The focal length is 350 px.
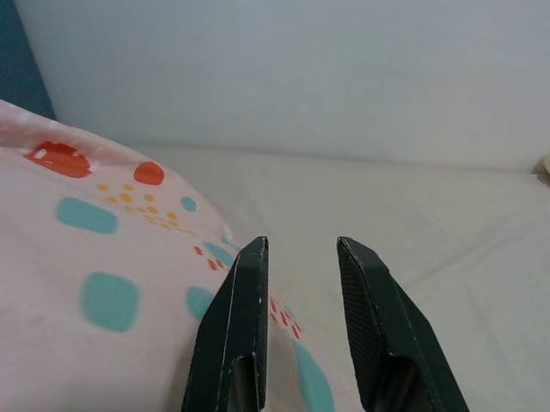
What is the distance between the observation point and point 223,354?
0.068 m

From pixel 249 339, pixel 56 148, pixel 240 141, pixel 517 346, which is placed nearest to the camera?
pixel 249 339

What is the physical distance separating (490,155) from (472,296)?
0.484m

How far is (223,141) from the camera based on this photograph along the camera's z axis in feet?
2.947

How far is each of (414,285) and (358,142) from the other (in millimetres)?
426

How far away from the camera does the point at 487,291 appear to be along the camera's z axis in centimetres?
55.9

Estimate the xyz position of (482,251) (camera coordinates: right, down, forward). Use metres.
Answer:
(0.381, 0.093, 0.637)

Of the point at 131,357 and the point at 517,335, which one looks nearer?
the point at 131,357

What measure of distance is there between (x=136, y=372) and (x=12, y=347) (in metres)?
0.028

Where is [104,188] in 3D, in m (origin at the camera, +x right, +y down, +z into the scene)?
(-0.084, -0.007, 0.171)

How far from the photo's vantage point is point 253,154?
0.888 meters

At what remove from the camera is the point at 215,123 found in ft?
2.861

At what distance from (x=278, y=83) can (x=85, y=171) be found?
696 millimetres

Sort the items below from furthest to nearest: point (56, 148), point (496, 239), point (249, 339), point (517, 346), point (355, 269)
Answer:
point (496, 239), point (517, 346), point (56, 148), point (355, 269), point (249, 339)

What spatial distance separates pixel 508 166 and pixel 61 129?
1.009 metres

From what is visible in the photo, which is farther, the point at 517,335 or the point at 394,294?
the point at 517,335

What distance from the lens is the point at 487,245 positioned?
0.655m

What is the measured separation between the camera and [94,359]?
0.268 feet

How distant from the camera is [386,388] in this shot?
0.071 meters

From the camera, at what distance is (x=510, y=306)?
53.6 centimetres

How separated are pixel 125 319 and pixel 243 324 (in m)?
0.041

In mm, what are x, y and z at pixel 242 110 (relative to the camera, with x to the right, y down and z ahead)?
(-80, -224, 850)

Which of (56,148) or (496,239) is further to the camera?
(496,239)
